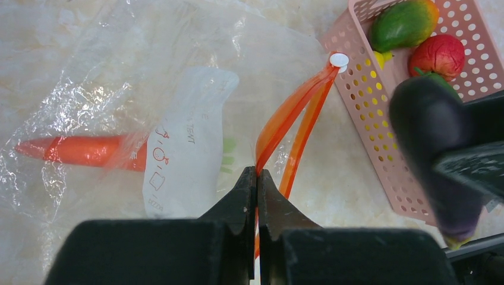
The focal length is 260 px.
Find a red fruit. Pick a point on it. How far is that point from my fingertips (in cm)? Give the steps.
Where the fingertips would meet: at (256, 176), depth ≈ 14.9 cm
Red fruit: at (438, 54), depth ≈ 34.4 cm
Ahead = object depth - fingertip depth = 34.4 - 14.9 = 19.5 cm
Right of the fingertips ≈ 24.7 cm
Down from the fingertips ≈ -13.8 cm
Distance = √(ahead² + right² + down²) = √(19.5² + 24.7² + (-13.8)²) = 34.4 cm
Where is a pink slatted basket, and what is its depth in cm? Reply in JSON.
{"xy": [368, 113], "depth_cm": 31.9}
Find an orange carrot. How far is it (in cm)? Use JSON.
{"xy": [83, 150], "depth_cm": 25.0}
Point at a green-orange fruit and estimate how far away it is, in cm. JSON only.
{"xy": [405, 24], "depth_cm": 33.5}
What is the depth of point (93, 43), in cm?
26.5
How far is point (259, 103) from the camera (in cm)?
31.7
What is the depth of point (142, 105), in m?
0.274
